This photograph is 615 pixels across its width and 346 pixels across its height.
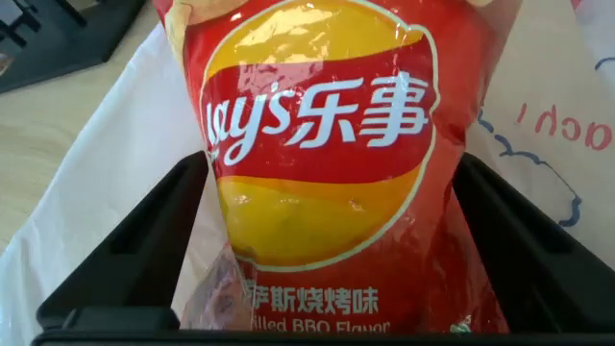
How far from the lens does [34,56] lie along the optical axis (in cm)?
41.8

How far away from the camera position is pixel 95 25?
0.411 meters

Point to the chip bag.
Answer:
[327, 163]

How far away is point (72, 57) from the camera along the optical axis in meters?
0.388
